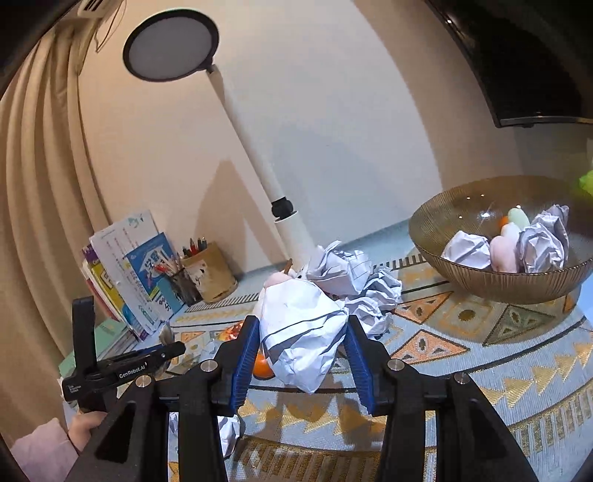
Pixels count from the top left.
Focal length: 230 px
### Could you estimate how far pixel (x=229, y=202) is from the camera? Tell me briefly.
469 mm or so.

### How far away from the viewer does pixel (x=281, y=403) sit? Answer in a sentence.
It's about 189 mm away.

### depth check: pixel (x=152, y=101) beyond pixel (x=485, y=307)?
Yes.

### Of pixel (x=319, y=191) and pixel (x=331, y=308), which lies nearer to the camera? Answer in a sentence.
Pixel (x=331, y=308) is closer.

